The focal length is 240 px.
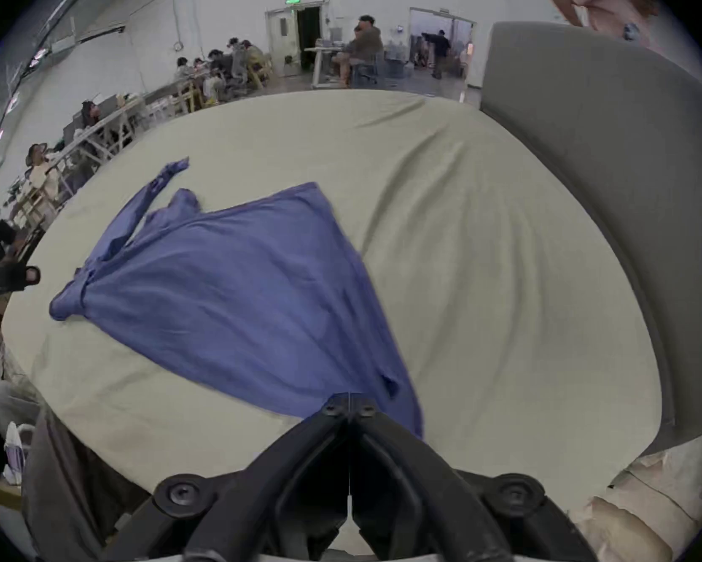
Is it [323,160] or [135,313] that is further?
[323,160]

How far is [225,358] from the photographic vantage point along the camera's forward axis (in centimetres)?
21.0

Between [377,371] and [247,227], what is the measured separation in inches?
9.92

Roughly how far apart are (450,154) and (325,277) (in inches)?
17.36

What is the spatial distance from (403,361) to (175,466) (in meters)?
0.254

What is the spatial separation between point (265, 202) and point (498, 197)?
0.411 m

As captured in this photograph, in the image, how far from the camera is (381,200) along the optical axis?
13.85 inches

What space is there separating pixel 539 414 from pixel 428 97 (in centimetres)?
126.1

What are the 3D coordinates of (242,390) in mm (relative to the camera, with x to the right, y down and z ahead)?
(-103, 102, 196)

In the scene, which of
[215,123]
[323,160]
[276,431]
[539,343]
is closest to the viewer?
[276,431]

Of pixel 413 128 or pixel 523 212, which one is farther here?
pixel 413 128

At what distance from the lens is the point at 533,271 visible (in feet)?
0.901

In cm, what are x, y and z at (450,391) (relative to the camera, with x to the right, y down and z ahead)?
(9.2, 10.1, 19.3)

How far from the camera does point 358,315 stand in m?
0.236

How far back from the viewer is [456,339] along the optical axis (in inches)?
8.80

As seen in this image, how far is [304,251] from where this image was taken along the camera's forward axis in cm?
28.3

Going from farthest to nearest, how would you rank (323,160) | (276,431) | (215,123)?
(215,123), (323,160), (276,431)

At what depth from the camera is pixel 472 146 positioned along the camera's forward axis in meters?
0.517

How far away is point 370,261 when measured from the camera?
0.280 meters

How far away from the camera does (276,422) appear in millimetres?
183

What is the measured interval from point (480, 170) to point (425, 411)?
48.6cm

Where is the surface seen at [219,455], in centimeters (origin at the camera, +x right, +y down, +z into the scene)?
(-12.1, 15.9, 15.9)

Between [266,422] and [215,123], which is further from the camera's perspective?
[215,123]
